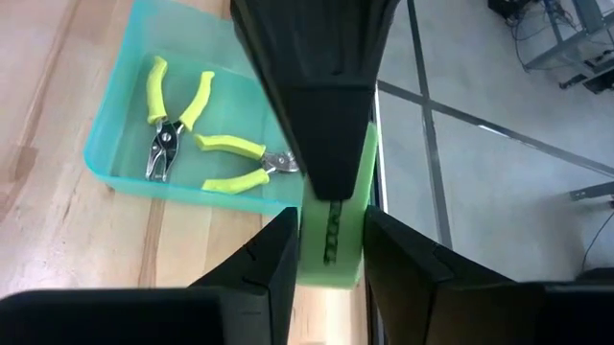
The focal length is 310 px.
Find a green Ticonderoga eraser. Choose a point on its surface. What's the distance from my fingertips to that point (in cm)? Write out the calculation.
Where the fingertips would meet: pixel (335, 224), depth ≈ 10.9 cm
Green Ticonderoga eraser: pixel (331, 218), depth ≈ 10.1 cm
Forward = object depth - fingertip depth = 10.1 - 10.9 = -0.8 cm
Right of the fingertips ≈ -0.2 cm
Down from the fingertips ≈ -0.3 cm
Distance = sqrt(forward^2 + right^2 + down^2) = sqrt((-0.8)^2 + (-0.2)^2 + (-0.3)^2) = 0.9 cm
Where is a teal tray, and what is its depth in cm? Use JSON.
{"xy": [176, 33], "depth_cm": 32.5}
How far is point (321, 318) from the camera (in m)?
0.329
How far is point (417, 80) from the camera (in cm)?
196.6
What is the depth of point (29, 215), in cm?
25.1
